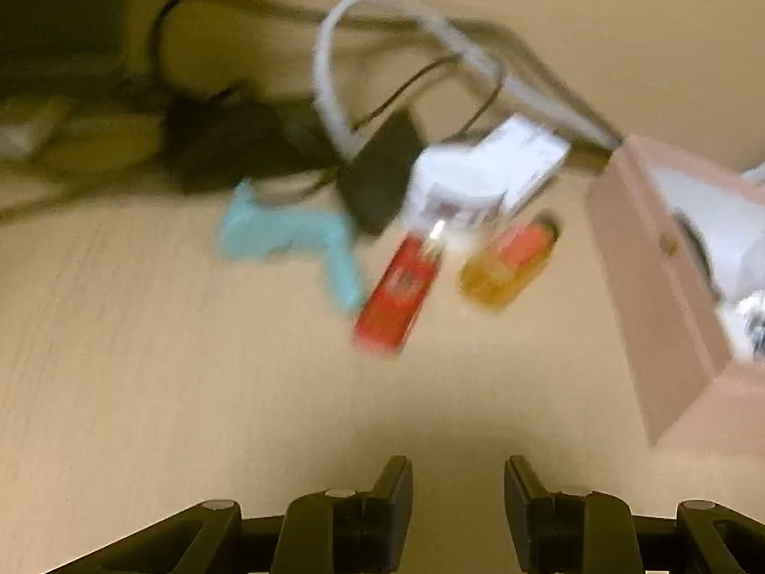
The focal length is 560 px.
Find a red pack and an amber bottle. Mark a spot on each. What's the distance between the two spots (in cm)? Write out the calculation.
Red pack: pixel (398, 295), depth ≈ 26.2 cm
Amber bottle: pixel (507, 266), depth ≈ 27.7 cm
Gap in the image plane ≈ 5.5 cm
Depth gap = 27.7 - 26.2 = 1.5 cm
Total distance = √(gap in the image plane² + depth gap²) = √(5.5² + 1.5²) = 5.7 cm
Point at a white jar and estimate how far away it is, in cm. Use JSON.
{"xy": [454, 190], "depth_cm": 28.7}
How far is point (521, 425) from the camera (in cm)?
24.3
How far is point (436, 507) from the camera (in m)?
0.205
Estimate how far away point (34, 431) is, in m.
0.172
